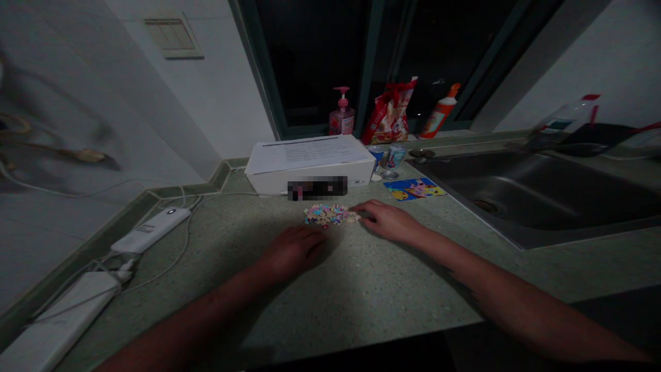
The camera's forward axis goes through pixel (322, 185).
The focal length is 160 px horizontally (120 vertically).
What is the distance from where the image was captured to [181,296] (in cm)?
27.9

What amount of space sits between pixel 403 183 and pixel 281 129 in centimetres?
53.8

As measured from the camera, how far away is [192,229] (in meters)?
0.41

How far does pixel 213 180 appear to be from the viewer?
0.52m

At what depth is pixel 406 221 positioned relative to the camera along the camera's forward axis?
0.30m

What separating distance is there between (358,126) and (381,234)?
60.4 centimetres

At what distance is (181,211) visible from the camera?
436mm

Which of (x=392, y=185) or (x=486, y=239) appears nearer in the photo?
(x=486, y=239)

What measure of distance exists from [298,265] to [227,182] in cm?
45.9

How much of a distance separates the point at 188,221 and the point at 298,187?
31.5 centimetres

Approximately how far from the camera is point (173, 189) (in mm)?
543

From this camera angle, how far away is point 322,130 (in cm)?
71.3

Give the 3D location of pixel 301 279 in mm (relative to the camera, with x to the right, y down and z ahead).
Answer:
(-39, 233, 299)

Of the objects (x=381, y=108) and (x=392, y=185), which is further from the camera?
(x=381, y=108)

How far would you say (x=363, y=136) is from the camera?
2.294 feet

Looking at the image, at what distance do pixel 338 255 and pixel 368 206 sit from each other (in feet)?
0.48

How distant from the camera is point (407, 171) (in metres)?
0.56

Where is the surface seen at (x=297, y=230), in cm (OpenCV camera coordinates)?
(-4.9, 12.0, 32.0)

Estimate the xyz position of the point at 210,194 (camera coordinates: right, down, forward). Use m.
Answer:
(-0.351, 0.038, 0.501)

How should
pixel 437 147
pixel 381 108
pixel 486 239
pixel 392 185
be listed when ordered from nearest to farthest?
pixel 486 239 < pixel 392 185 < pixel 381 108 < pixel 437 147

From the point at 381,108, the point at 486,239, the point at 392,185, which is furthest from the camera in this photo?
the point at 381,108

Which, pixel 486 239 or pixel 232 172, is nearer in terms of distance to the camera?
pixel 486 239

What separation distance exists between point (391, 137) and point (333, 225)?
48.2 cm
